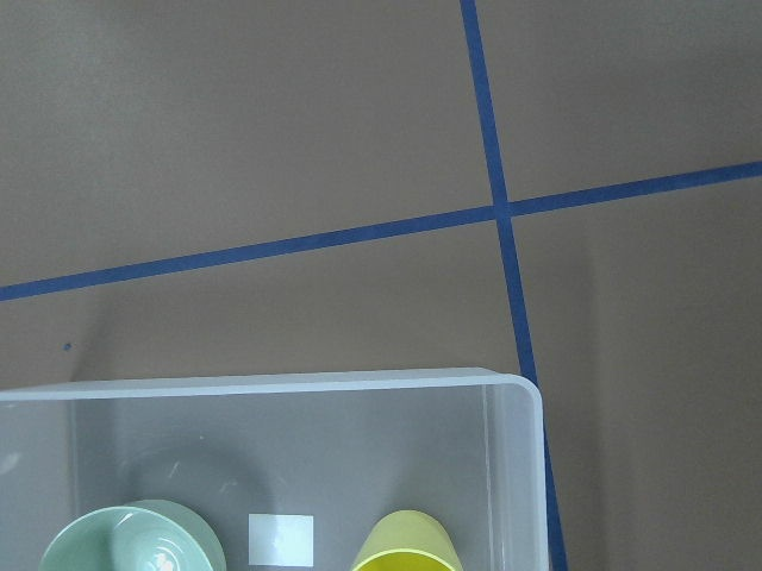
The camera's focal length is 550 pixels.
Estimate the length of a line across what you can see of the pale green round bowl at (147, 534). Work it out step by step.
Physical span ≈ 9.9 cm
Edges: (56, 535), (216, 535)
Span in the image = 216 − 56 = 160 px
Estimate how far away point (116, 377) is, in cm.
38.8
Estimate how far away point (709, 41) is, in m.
0.364
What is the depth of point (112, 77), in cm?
39.0
